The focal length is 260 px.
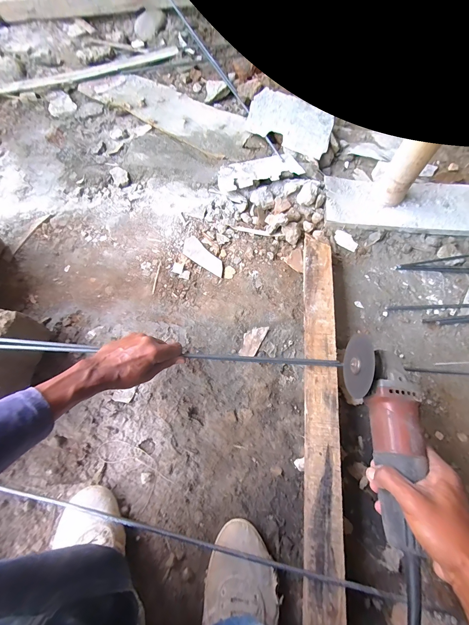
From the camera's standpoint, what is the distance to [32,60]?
87.3 centimetres

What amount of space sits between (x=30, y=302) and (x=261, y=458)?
59.9 cm

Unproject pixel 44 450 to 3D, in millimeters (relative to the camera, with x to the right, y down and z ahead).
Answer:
(-375, 273, 522)

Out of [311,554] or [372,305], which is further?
[372,305]

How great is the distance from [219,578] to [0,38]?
1.610 metres

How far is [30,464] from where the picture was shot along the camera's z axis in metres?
0.514

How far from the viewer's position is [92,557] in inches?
11.83

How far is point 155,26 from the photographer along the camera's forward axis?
3.018 feet

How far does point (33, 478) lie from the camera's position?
0.509 m

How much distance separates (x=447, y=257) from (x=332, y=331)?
0.371m

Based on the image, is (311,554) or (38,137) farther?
(38,137)

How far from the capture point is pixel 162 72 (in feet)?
2.833

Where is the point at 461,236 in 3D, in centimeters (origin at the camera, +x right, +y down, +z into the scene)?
(56.1, -18.8, 65.3)

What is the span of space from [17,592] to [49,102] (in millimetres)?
1134

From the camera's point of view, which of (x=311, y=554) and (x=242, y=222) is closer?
(x=311, y=554)

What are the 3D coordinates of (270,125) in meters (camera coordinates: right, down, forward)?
(0.100, -0.516, 0.727)

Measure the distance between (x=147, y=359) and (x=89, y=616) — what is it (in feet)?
0.991

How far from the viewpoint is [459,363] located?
55.2 cm

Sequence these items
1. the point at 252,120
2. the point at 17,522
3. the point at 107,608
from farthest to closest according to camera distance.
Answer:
the point at 252,120 → the point at 17,522 → the point at 107,608

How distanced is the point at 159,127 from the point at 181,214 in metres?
0.320

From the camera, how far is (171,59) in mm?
882

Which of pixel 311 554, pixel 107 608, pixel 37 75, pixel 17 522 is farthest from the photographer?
pixel 37 75

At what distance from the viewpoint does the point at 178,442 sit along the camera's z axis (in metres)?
0.516
